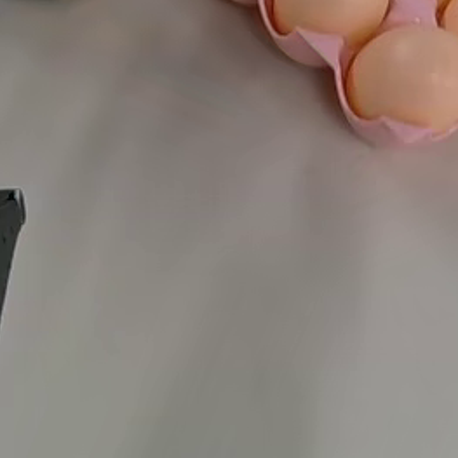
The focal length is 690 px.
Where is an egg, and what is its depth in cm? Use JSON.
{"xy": [413, 77], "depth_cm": 22.0}
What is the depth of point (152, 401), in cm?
18.6
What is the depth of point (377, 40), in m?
0.229
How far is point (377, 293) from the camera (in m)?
0.213
